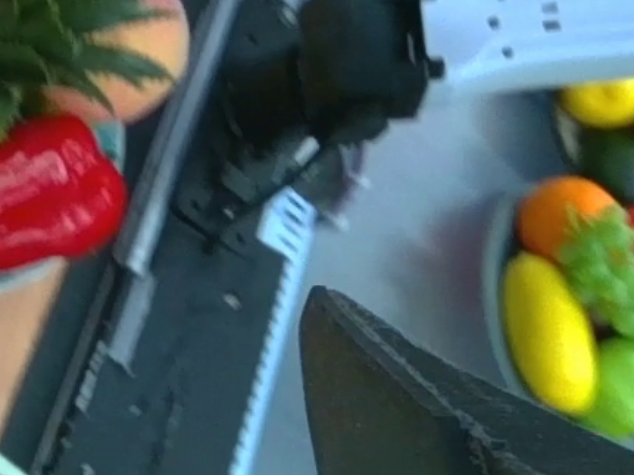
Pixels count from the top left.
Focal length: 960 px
1. I'd like the distance from the camera to pixel x=150, y=215.
58.2 cm
2. Which one is deeper in the image, pixel x=524, y=116 or pixel x=400, y=59?
pixel x=524, y=116
3. Next: pixel x=106, y=0 or pixel x=562, y=6, which is closer to the camera?
pixel x=106, y=0
4. Who's farther from the camera here, pixel x=356, y=274 or pixel x=186, y=397?
pixel x=356, y=274
